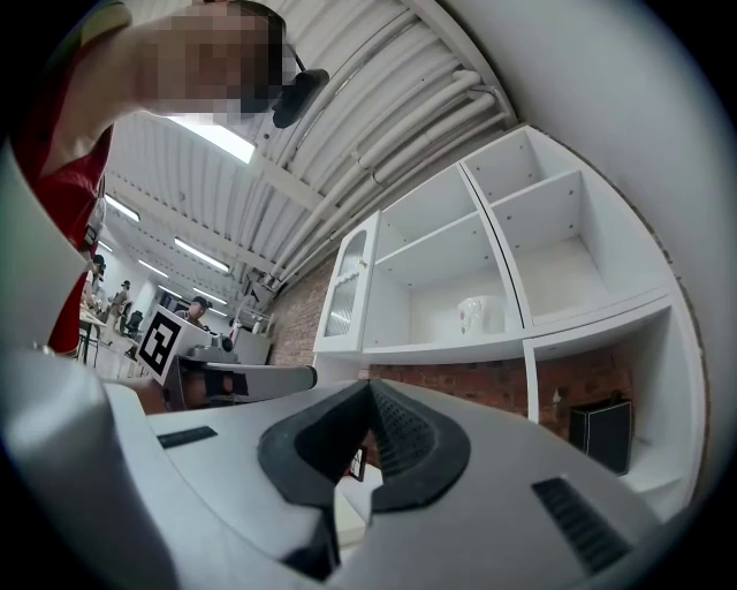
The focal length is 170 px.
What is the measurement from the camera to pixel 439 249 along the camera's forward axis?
1.710 feet

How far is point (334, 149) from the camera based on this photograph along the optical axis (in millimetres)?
1370

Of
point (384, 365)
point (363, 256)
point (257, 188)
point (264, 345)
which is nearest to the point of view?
point (363, 256)

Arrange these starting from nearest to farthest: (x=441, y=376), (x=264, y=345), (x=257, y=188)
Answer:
(x=441, y=376)
(x=257, y=188)
(x=264, y=345)

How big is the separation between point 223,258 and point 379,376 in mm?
3929

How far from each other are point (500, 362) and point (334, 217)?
1688mm

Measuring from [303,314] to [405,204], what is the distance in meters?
1.72

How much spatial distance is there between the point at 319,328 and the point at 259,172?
5.697 feet

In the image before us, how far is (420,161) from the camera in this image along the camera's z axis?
108.4 centimetres

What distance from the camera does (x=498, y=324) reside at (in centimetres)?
28.5

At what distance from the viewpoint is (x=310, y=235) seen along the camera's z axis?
199.7cm

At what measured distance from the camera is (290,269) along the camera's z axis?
2543 mm

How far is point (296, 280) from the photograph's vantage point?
3001mm

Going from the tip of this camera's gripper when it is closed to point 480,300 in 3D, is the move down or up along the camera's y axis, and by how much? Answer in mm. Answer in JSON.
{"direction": "up", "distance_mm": 38}

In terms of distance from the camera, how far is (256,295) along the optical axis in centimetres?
342.4

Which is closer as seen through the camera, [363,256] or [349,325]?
[349,325]

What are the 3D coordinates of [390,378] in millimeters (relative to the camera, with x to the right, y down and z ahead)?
(100, 388, 737)

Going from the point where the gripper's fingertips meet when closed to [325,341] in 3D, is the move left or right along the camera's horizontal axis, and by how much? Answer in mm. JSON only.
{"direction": "left", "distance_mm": 162}

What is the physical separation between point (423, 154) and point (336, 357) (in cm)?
141.6

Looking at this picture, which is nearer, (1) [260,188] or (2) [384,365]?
(2) [384,365]

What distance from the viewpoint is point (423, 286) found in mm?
719

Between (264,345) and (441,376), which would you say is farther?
(264,345)

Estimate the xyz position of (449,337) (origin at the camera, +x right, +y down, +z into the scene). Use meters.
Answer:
(0.280, 0.153, 0.561)

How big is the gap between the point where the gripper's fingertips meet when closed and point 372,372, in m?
0.80

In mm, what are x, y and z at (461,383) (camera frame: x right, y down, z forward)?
(315, 308, 514)

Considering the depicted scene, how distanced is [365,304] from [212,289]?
558.0 cm

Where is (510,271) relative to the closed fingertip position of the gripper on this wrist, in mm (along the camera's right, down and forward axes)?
(279, -94, 172)
